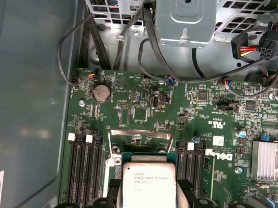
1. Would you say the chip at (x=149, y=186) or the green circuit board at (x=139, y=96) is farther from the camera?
The green circuit board.
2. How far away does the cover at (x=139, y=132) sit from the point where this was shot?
23.0 centimeters.
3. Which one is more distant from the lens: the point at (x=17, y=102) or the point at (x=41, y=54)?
The point at (x=41, y=54).
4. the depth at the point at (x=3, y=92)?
12.2 centimeters.
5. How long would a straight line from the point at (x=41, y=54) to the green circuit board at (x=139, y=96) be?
11.5 centimeters.
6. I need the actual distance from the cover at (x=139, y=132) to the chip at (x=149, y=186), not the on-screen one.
9.6 centimeters.
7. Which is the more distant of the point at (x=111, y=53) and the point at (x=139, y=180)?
The point at (x=111, y=53).
